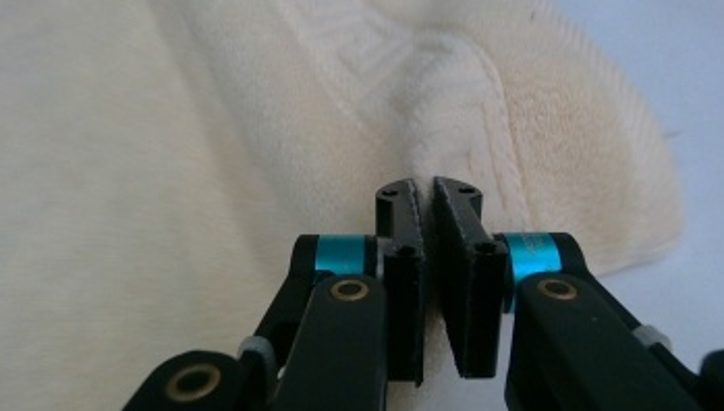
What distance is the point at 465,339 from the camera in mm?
82

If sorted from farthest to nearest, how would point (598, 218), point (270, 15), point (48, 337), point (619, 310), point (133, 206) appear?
point (270, 15) → point (133, 206) → point (48, 337) → point (598, 218) → point (619, 310)

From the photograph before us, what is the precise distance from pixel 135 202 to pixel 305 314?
12.7 cm

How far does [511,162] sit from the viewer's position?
13.7cm

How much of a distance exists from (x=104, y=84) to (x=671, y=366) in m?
0.220

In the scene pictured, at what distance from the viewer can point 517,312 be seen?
0.072 metres

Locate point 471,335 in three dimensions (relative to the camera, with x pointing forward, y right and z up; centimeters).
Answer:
(8.2, 2.0, -2.4)

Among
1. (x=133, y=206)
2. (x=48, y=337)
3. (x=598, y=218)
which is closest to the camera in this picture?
(x=598, y=218)

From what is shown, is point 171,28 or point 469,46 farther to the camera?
point 171,28

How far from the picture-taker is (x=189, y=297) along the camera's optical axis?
148mm

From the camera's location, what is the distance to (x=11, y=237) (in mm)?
166

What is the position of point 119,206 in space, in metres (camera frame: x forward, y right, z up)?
(0.167, -0.089, 0.000)

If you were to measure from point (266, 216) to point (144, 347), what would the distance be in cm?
5.5

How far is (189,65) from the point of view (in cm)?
19.8

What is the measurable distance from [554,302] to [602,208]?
0.244ft

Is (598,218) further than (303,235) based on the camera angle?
Yes

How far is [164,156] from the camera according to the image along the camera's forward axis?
0.577 ft

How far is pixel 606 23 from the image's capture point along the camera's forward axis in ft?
0.604

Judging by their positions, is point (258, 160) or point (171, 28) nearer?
point (258, 160)

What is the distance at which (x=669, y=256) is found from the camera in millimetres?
133

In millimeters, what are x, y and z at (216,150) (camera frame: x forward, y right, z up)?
(174, -55, 21)

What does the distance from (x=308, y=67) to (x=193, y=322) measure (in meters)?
0.103
